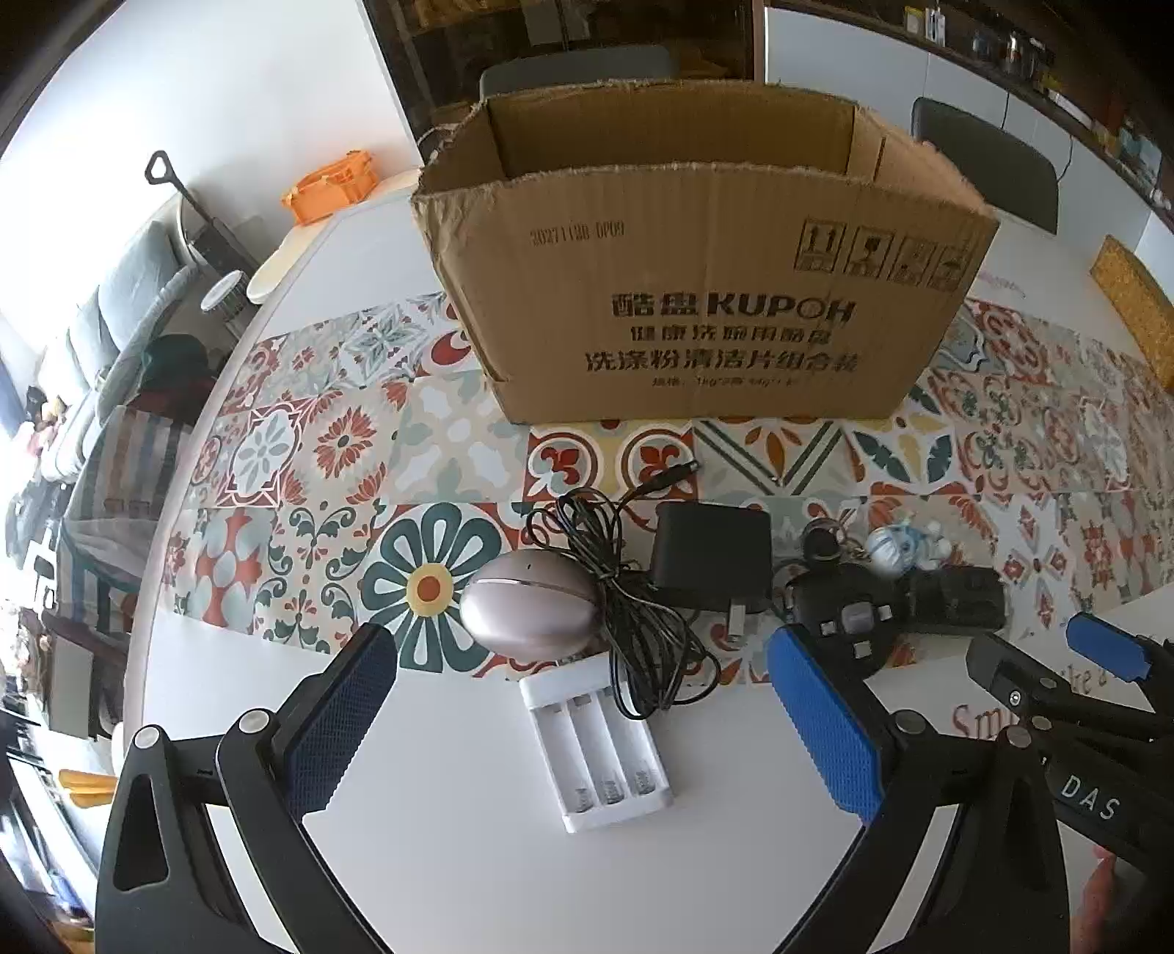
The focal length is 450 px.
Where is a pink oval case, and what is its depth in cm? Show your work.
Position in the image: (529, 606)
Opposite edges: (459, 606), (599, 606)
Size in the image = 599 − 459 = 140 px
Physical size ≈ 6.0 cm
Distance = focal length × physical size / size in the image = 450 × 6.0 / 140 = 19.3 cm
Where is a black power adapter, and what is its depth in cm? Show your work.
Position in the image: (712, 558)
Opposite edges: (707, 610), (717, 504)
Size in the image = √((717 − 707)² + (610 − 504)²) = 106 px
Physical size ≈ 4.6 cm
Distance = focal length × physical size / size in the image = 450 × 4.6 / 106 = 19.5 cm
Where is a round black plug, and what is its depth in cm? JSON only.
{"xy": [844, 617], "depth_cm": 16.0}
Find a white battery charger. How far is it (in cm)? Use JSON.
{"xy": [599, 749], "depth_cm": 17.2}
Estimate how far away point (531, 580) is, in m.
0.185
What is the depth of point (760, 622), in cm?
19.1
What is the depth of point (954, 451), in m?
0.209
